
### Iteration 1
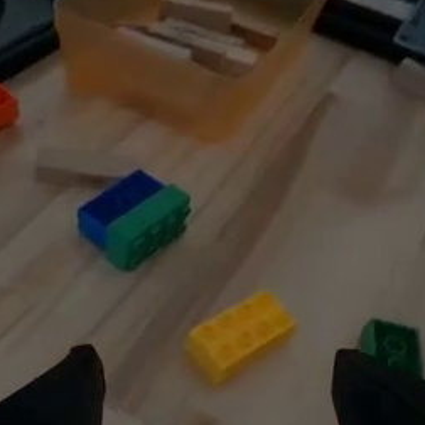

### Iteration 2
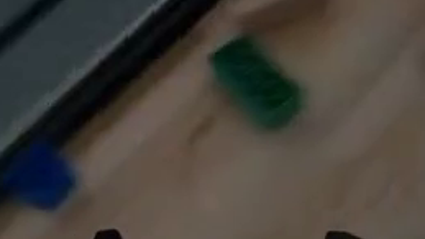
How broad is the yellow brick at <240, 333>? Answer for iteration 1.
About 3.5 cm.
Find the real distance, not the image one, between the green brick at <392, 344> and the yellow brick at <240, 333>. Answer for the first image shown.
The distance is about 9.7 cm.
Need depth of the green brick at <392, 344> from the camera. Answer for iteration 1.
The green brick at <392, 344> sits about 33.9 cm away.
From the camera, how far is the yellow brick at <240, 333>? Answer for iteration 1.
It's 32.8 cm away.
